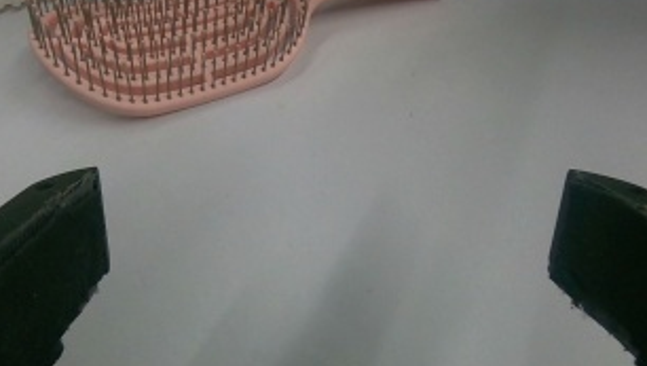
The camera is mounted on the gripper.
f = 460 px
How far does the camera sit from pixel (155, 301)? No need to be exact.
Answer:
14 centimeters
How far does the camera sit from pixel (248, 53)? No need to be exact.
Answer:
20 centimeters
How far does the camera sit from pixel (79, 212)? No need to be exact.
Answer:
7 centimeters
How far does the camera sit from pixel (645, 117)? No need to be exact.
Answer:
25 centimeters
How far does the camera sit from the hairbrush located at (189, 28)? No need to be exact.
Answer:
20 centimeters
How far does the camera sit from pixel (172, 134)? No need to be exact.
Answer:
18 centimeters
